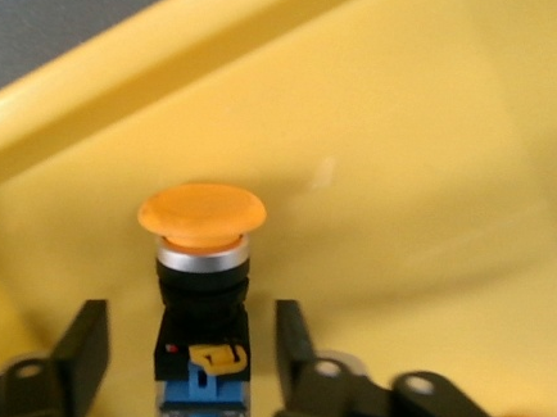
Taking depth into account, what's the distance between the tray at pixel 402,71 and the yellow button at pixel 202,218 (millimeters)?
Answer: 82 mm.
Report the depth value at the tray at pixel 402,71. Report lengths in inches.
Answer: 6.3 in.
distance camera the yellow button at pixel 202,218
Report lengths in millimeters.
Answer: 137 mm.
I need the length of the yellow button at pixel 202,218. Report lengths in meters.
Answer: 0.036 m.
